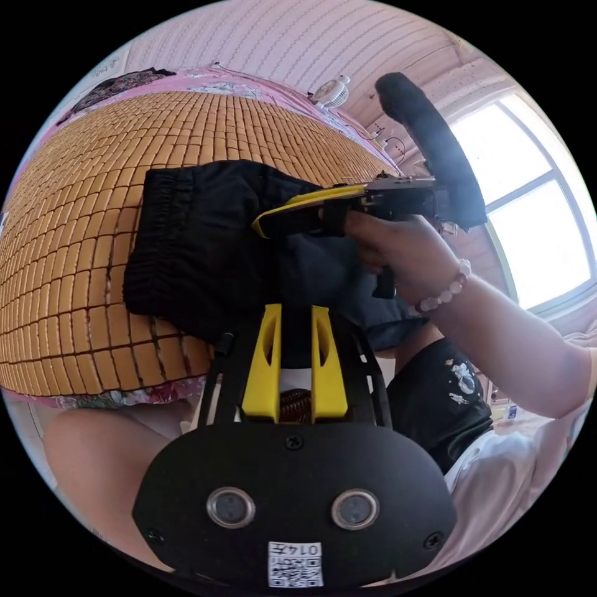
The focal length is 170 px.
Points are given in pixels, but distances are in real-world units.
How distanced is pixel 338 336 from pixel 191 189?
223 mm

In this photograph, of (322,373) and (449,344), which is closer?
(322,373)

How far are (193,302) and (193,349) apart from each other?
0.150 ft

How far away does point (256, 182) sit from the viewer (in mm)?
209

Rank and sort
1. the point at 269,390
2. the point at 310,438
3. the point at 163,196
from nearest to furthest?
the point at 310,438
the point at 269,390
the point at 163,196

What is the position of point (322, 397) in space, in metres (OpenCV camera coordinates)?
(0.009, 0.038, 0.065)

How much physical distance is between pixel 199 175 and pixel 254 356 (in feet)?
0.751

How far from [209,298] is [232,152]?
0.300 meters

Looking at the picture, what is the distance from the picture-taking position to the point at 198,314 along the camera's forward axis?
0.487 feet

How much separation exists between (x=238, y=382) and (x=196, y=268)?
127mm

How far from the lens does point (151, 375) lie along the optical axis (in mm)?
117

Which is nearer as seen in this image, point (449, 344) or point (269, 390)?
point (269, 390)

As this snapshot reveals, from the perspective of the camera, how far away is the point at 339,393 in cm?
6.6

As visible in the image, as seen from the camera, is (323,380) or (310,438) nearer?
(310,438)

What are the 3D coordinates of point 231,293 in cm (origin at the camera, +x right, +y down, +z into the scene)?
(-6.7, -1.1, 16.3)

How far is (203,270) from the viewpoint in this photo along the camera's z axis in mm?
151

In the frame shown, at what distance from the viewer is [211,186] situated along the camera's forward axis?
16.9 cm

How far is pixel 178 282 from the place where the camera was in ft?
0.457

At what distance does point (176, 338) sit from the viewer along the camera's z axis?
141 millimetres

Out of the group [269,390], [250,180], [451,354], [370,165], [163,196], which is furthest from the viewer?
[370,165]

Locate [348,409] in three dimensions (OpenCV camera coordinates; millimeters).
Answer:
(19, 42, 61)

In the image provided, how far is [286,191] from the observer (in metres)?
0.239

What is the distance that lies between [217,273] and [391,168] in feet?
4.380
